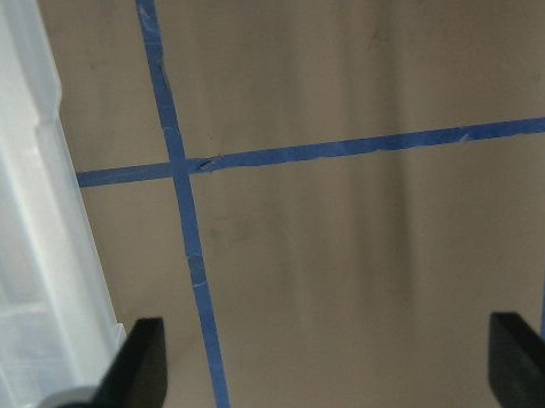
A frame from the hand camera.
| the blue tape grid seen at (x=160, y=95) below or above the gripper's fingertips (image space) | Above |
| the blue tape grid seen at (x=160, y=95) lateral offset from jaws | Left 8.4cm |
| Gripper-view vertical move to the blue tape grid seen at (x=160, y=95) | Up |
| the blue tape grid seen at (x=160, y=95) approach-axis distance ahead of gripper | 15.7cm |
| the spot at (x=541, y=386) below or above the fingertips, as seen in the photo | Below |
